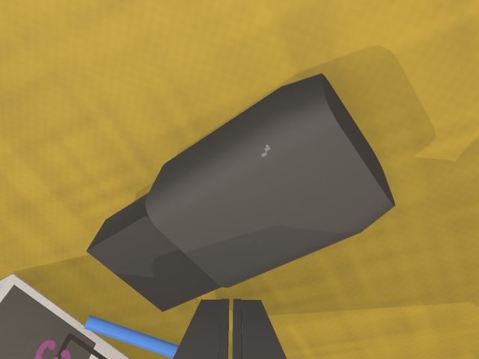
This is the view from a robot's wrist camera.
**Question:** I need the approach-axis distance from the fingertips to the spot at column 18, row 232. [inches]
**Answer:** 0.3 in

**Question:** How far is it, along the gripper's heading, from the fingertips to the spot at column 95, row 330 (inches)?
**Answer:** 0.2 in

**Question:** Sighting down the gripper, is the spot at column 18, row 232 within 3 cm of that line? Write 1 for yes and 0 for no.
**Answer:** 0

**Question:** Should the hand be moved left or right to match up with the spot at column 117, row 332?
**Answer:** Left

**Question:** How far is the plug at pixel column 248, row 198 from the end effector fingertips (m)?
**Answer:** 0.048 m

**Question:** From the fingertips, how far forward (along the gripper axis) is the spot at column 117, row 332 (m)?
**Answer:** 0.006 m

